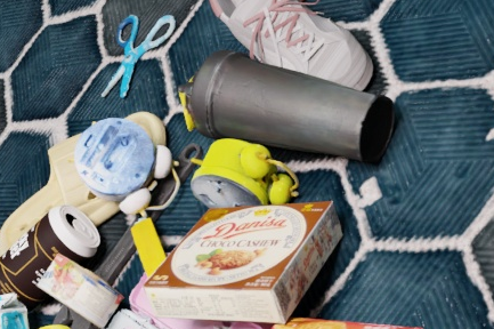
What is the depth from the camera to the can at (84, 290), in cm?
111.6
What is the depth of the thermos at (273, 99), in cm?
106.3
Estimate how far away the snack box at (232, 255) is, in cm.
100.1
